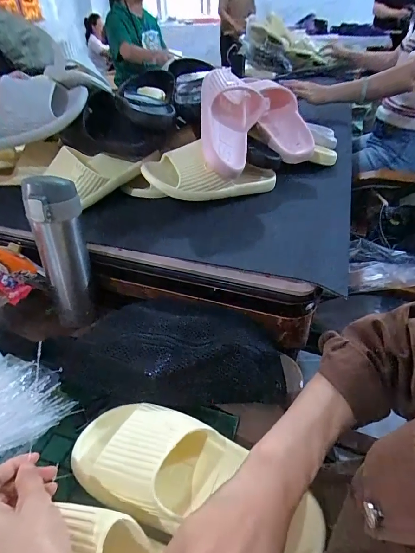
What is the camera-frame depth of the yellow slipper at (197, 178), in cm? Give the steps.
Edges: (153, 186), (272, 170)
Real span across the view ≈ 20.4 cm
Span in the image = √((272 − 153)² + (186 − 170)²) = 120 px
Focal length ≈ 320 px
Distance = focal length × real span ÷ span in the image = 320 × 20.4 ÷ 120 = 54.4 cm
